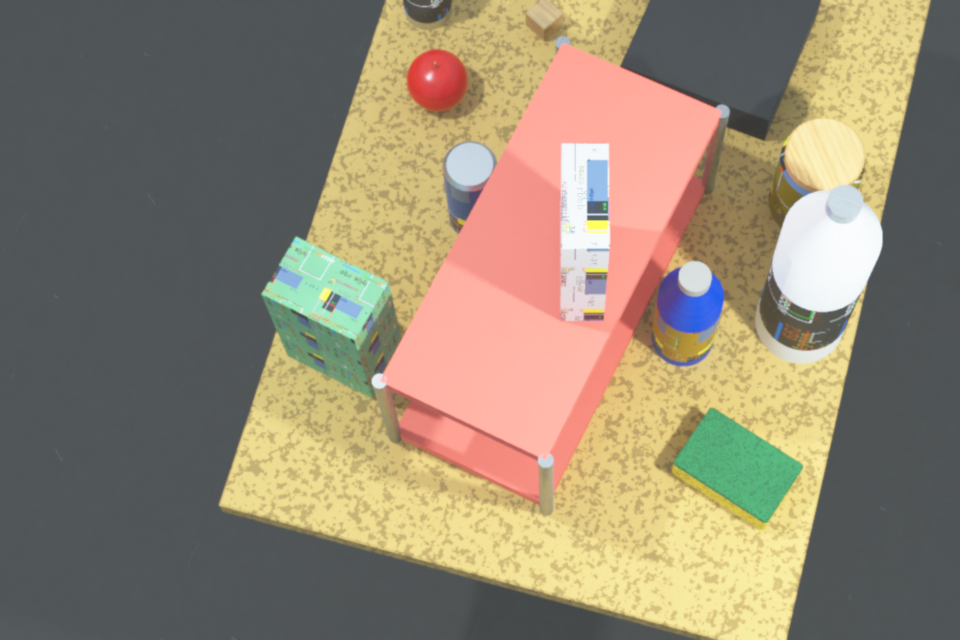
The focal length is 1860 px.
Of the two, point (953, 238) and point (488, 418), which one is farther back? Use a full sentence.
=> Checking point (953, 238) against point (488, 418), the farther from the camera turns out to be point (953, 238).
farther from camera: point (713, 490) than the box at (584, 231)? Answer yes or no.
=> yes
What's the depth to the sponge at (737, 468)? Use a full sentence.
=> The camera is separated from the sponge at (737, 468) by 1.79 m.
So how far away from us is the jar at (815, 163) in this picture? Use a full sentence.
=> The image puts the jar at (815, 163) at a depth of 1.79 m.
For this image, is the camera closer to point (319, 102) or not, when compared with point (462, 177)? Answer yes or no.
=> no
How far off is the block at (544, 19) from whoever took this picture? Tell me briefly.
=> The scene depth at the block at (544, 19) is 1.97 m.
